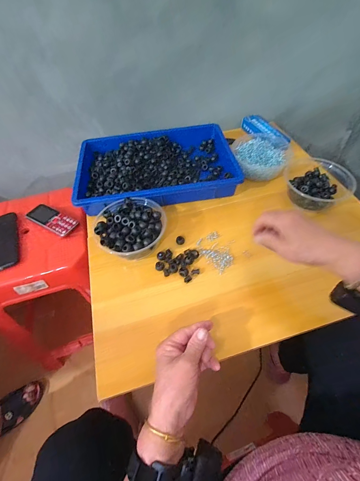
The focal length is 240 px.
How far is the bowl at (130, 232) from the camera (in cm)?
45.6
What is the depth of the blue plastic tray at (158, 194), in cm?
57.3
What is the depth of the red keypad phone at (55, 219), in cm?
55.6
